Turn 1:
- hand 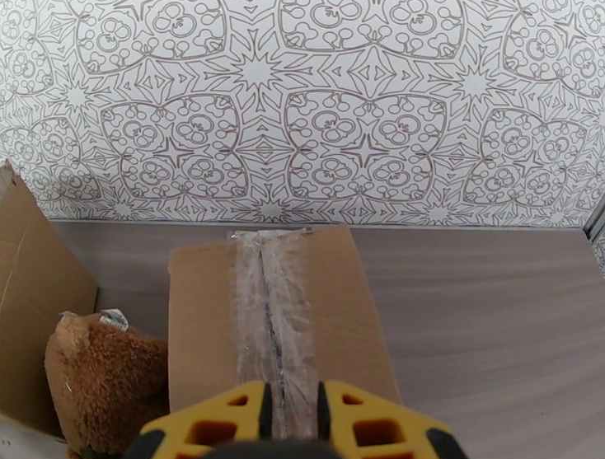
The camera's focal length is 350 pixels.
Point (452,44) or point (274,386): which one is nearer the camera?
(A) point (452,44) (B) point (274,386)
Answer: (B)
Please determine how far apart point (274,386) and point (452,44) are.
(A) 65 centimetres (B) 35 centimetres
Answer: (B)
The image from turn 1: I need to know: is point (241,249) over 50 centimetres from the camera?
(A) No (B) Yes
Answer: (A)
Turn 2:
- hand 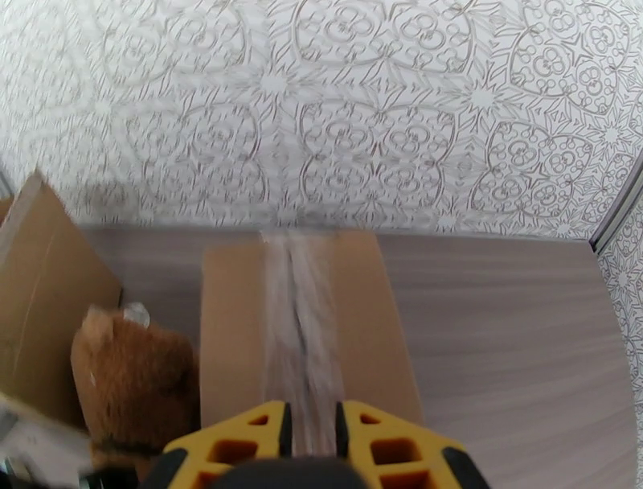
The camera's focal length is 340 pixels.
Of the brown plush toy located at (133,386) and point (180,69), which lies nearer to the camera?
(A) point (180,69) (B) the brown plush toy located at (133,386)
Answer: (B)
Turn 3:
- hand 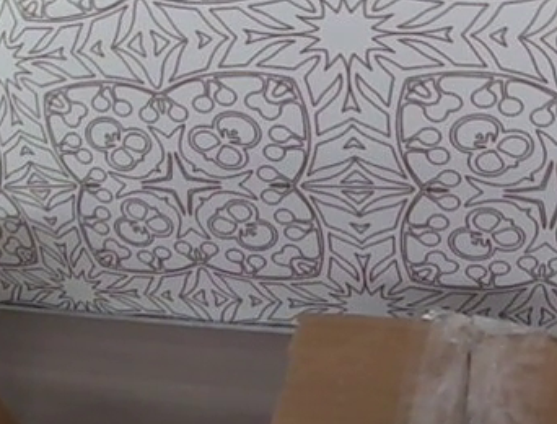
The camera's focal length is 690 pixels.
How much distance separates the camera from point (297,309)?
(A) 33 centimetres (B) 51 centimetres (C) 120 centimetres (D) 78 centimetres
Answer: (B)
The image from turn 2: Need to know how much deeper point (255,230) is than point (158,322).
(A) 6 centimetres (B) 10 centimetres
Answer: (B)
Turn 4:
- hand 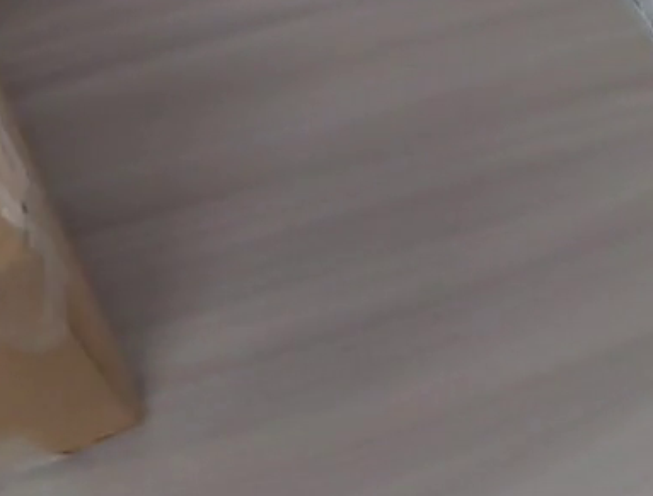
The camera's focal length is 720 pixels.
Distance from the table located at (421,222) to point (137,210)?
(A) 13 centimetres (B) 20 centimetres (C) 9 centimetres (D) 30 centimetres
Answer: (A)
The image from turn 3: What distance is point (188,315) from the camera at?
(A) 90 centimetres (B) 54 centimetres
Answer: (B)
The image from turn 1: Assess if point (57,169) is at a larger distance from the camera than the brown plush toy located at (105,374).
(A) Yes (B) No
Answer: (A)
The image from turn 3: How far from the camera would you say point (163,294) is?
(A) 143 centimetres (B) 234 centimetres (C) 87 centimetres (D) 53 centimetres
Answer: (D)
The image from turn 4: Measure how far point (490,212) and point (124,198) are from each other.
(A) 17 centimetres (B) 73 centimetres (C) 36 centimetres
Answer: (A)
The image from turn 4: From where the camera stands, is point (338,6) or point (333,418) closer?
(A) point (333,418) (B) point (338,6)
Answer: (A)
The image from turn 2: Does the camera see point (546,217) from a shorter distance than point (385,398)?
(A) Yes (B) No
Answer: (B)
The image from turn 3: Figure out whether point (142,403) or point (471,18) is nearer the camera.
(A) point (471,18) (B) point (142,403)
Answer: (A)
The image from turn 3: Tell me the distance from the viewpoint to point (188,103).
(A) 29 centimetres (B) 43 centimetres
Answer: (B)
